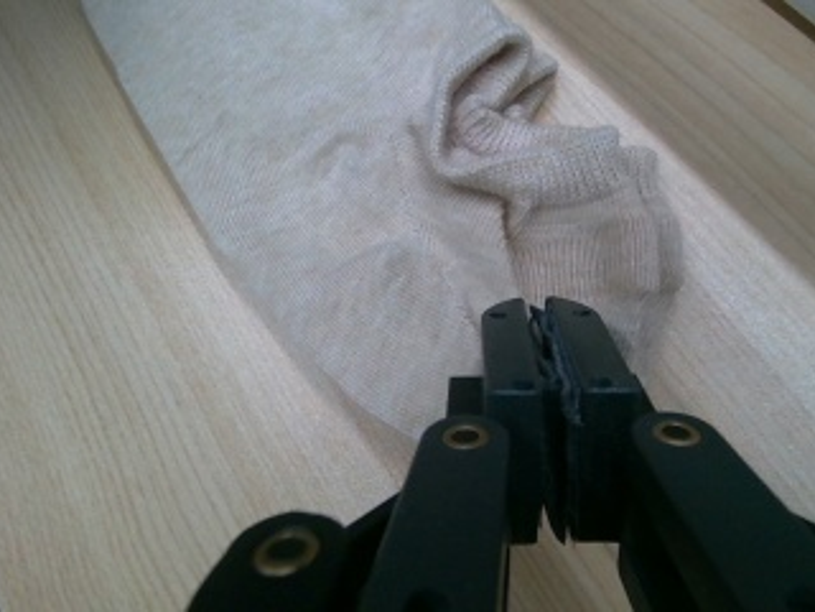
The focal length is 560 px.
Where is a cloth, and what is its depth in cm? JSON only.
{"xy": [401, 207], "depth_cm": 12.4}
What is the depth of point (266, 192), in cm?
13.6
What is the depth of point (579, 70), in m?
0.137
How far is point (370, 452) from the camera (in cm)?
11.5
